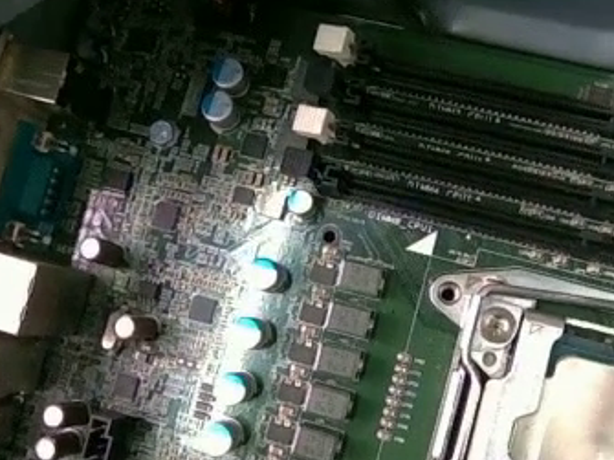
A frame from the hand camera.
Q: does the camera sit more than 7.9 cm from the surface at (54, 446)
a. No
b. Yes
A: b
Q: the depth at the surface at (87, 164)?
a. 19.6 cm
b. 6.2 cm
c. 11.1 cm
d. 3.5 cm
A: a
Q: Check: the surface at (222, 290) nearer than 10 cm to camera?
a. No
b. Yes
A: a
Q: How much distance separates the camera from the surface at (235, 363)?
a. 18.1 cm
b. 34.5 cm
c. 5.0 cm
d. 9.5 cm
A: a
